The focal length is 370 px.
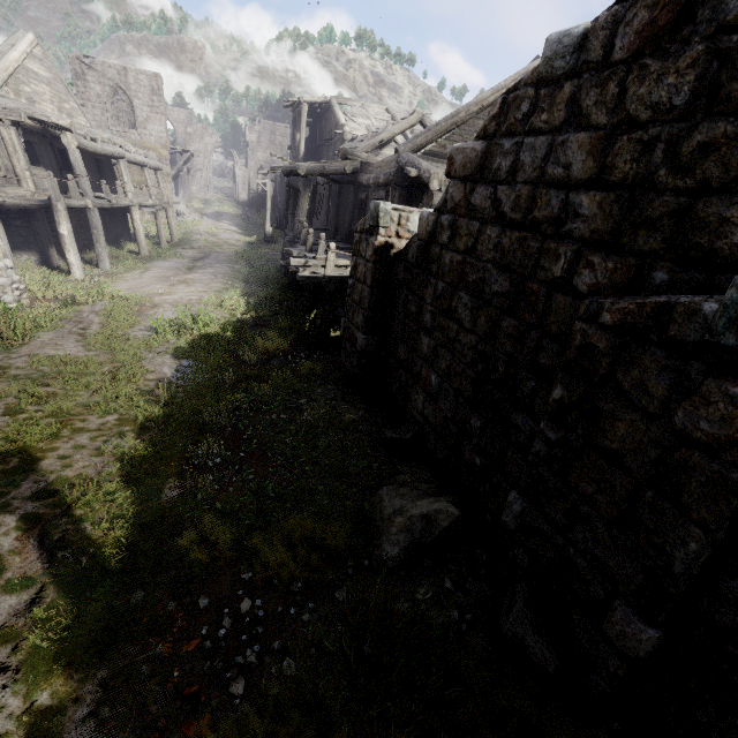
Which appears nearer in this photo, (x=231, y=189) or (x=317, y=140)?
(x=317, y=140)

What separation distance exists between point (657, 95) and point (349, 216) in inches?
544

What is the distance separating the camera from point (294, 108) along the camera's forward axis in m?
30.8

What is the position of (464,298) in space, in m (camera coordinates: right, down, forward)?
(1.19, -0.89, 4.63)

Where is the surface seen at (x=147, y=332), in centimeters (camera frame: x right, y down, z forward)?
(-540, -88, 898)

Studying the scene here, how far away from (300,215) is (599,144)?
13467mm

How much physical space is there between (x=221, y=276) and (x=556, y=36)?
1539cm

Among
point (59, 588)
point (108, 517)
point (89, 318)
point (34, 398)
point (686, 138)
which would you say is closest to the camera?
point (686, 138)

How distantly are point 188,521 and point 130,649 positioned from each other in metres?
1.34

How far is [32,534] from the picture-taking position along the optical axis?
12.0 ft

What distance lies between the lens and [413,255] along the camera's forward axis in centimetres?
579

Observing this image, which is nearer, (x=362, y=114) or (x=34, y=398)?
(x=34, y=398)

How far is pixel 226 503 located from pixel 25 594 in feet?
5.94

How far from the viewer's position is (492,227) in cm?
409

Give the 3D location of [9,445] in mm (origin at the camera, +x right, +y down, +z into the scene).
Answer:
(-4715, 1007, 4844)

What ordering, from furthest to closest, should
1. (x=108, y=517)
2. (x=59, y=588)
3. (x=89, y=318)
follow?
(x=89, y=318) > (x=108, y=517) > (x=59, y=588)

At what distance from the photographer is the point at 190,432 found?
18.9 ft

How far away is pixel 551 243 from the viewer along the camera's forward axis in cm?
338

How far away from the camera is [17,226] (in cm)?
1483

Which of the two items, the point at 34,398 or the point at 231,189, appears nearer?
the point at 34,398

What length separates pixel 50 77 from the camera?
16875mm

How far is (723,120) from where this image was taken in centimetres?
219

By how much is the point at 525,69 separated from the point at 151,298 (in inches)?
527
